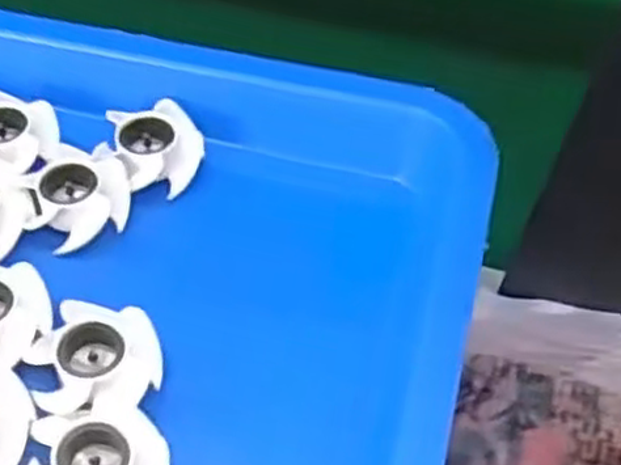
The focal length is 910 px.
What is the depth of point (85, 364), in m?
0.295
